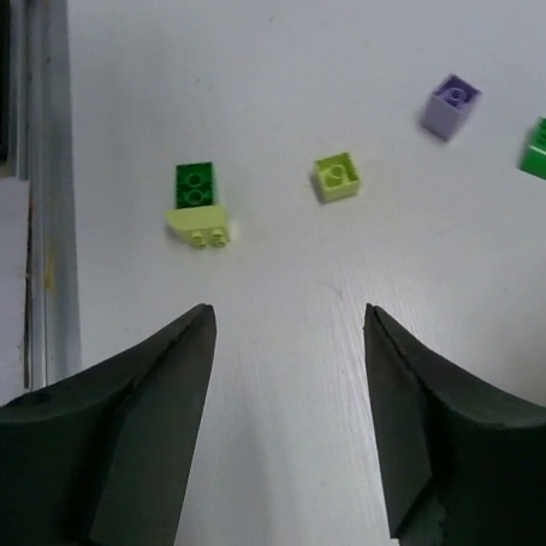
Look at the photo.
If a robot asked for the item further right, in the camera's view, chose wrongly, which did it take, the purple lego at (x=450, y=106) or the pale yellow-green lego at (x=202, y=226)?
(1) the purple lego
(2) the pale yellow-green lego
2
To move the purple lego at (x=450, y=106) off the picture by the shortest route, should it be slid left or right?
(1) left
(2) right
2
